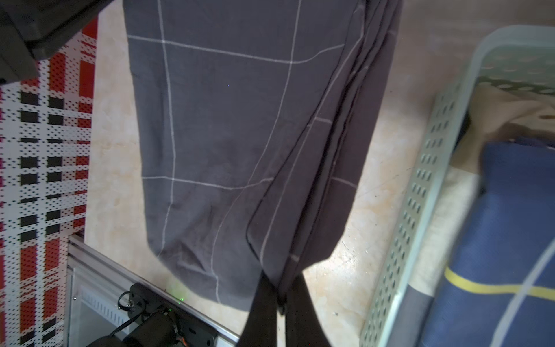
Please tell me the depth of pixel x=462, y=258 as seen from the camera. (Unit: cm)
Roughly 15.6 centimeters.

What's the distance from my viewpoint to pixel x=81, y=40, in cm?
Roughly 37.6 centimeters.

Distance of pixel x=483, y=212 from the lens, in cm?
Roughly 14.3 centimeters.

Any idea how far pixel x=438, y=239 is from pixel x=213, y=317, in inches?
Roughly 13.6 inches.

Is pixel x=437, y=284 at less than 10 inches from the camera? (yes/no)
Yes.

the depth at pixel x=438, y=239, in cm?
Roughly 17.3 centimeters.

